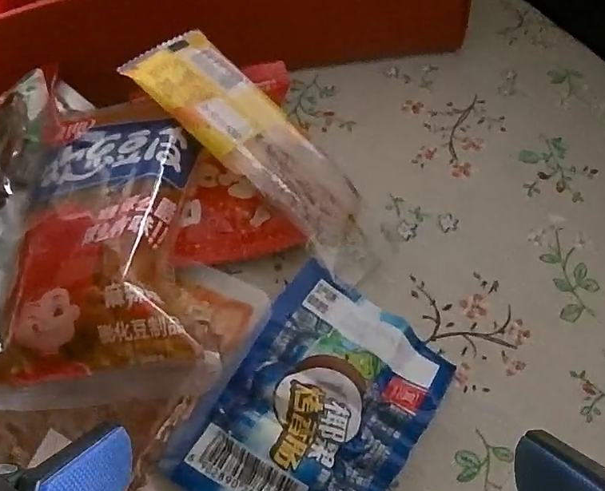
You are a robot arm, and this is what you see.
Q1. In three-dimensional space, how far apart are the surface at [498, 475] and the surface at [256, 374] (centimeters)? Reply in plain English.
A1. The direct distance between the surface at [498, 475] and the surface at [256, 374] works out to 8.9 centimeters.

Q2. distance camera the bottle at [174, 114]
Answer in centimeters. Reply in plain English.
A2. I can't see the bottle here.

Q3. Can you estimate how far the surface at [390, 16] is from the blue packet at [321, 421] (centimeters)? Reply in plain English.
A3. As the crow flies, the blue packet at [321, 421] to the surface at [390, 16] is 20.3 centimeters.

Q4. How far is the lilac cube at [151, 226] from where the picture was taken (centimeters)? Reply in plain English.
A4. I don't see the lilac cube anywhere in the frame.

